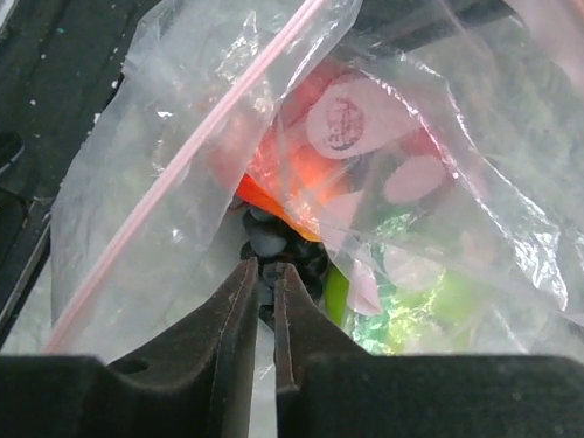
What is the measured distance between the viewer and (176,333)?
0.092 metres

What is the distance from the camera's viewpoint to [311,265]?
0.289 metres

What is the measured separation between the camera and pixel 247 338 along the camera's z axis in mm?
111

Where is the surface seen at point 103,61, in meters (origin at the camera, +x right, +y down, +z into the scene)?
(-0.100, -0.083, 0.264)

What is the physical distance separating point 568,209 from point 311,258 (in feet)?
0.641

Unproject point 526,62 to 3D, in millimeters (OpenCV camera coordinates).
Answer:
(151, -101, 327)

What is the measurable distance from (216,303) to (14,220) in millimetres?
199

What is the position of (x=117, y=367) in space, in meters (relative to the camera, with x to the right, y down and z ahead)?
(-0.026, 0.022, 0.075)

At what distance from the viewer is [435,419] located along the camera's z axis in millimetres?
32

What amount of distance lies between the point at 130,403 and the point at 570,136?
14.57 inches

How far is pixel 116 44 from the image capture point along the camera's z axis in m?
0.264

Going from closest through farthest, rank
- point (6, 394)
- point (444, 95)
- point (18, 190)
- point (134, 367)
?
point (6, 394) → point (134, 367) → point (18, 190) → point (444, 95)

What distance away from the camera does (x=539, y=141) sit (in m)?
0.338

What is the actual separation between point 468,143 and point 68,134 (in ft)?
0.772

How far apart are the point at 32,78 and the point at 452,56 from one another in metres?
0.242

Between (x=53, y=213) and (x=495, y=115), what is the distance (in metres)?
0.274

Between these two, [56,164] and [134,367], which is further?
[56,164]

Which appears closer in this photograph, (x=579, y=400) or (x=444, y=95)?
(x=579, y=400)

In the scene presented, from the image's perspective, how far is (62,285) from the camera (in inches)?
10.57

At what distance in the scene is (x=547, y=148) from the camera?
1.118 feet

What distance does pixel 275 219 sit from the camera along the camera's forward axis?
26.4 centimetres

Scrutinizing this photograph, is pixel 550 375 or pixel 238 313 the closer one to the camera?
pixel 550 375

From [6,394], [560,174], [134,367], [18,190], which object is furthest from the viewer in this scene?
[560,174]
